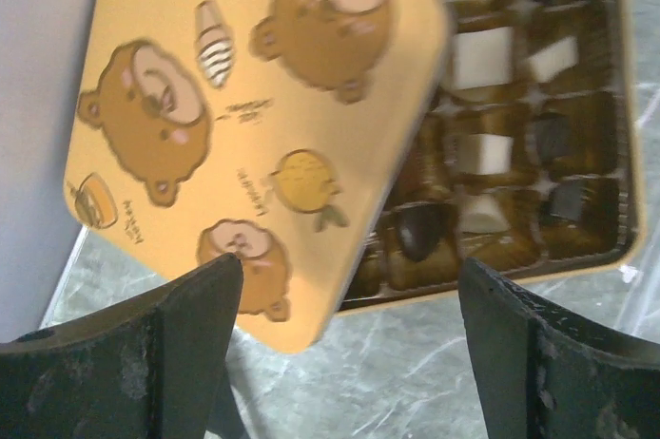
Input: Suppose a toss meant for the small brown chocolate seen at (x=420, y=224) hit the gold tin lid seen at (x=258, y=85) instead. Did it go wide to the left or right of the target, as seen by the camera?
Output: left
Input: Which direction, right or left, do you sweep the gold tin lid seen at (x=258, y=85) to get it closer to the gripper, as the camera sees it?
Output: right
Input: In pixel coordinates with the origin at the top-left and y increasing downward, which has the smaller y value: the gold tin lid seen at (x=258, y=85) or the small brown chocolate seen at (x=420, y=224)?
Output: the gold tin lid
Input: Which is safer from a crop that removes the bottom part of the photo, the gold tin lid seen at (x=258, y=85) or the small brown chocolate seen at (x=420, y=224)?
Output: the gold tin lid
